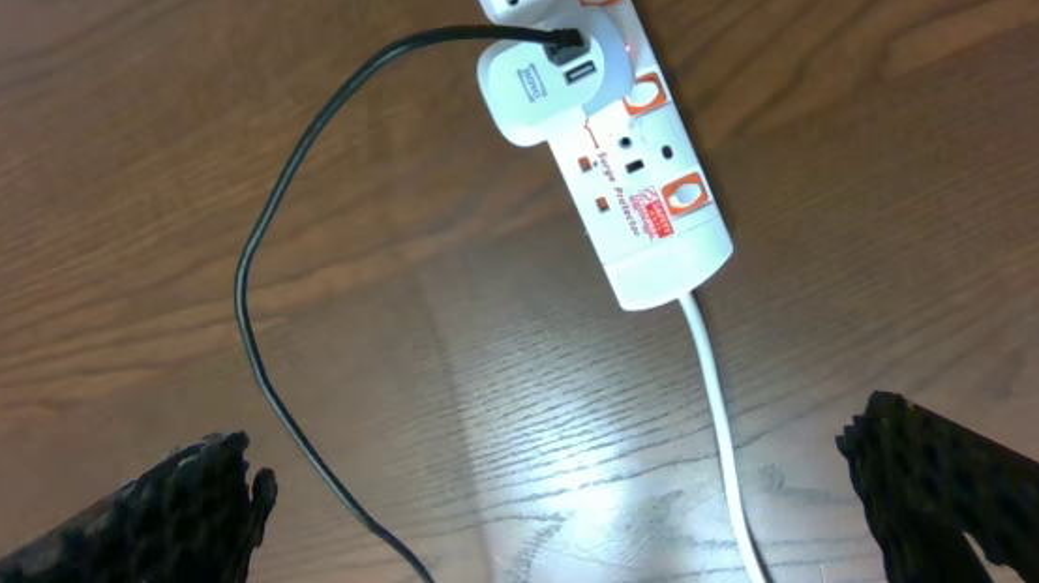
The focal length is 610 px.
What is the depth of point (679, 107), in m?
0.323
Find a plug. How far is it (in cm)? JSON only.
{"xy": [546, 83], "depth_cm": 27.4}
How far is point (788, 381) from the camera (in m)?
0.339
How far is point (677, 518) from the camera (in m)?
0.363
